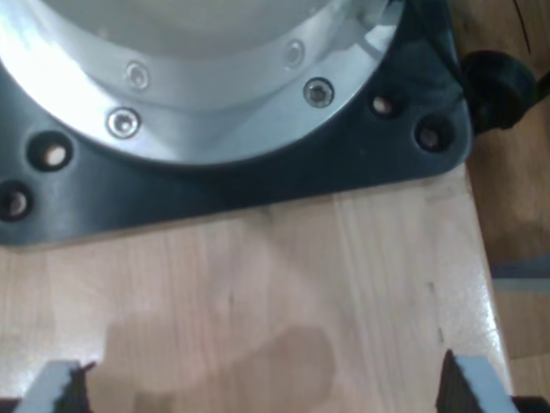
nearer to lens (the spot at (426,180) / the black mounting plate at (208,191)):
black mounting plate at (208,191)
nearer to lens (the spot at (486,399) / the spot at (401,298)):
spot at (486,399)
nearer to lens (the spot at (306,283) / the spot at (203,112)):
spot at (203,112)
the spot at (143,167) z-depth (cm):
16.8
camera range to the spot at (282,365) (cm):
17.9
